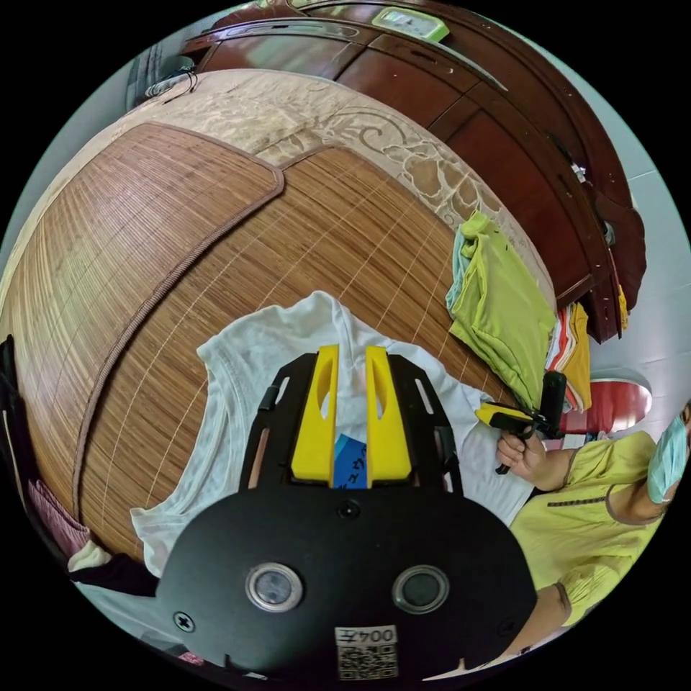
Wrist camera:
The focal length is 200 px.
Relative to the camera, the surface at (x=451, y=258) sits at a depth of 0.398 m.
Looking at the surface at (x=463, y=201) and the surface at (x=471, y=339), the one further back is the surface at (x=463, y=201).
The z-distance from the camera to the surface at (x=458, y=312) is 0.317 m.
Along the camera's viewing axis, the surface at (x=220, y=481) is 0.183 m out.
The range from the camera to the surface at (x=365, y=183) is 0.337 m.
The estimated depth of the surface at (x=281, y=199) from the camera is 0.265 m.
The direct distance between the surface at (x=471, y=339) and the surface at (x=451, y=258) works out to 0.196 m.
